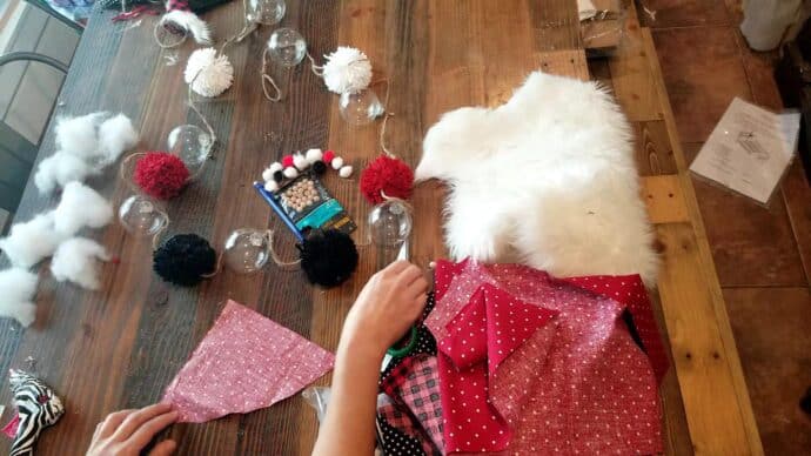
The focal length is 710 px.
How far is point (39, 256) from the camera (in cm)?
97.2
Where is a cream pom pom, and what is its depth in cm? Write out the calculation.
Location: (347, 71)
Edge pixels: (323, 74), (370, 67)
Size in the image = √((370 − 323)² + (74 − 67)²) = 48 px
Actual size ≈ 6.9 cm
Depth = focal length × actual size ÷ size in the image = 710 × 6.9 ÷ 48 = 102.1 cm
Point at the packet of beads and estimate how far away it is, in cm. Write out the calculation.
Location: (313, 205)
Edge pixels: (281, 187), (354, 229)
Size in the image = √((354 − 281)² + (229 − 187)²) = 84 px
Actual size ≈ 11.4 cm
Depth = focal length × actual size ÷ size in the image = 710 × 11.4 ÷ 84 = 96.4 cm
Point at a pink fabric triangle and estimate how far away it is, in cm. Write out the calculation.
Location: (245, 367)
Edge pixels: (163, 395), (314, 343)
Size in the image = √((314 − 163)² + (395 − 343)²) = 160 px
Actual size ≈ 19.7 cm
Depth = focal length × actual size ÷ size in the image = 710 × 19.7 ÷ 160 = 87.4 cm
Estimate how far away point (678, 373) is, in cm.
109.0
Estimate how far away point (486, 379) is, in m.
0.78
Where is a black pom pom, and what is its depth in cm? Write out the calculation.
Location: (183, 260)
Edge pixels: (152, 263), (215, 255)
Size in the image = √((215 − 152)² + (263 − 255)²) = 64 px
Actual size ≈ 8.3 cm
Depth = focal length × actual size ÷ size in the image = 710 × 8.3 ÷ 64 = 92.1 cm
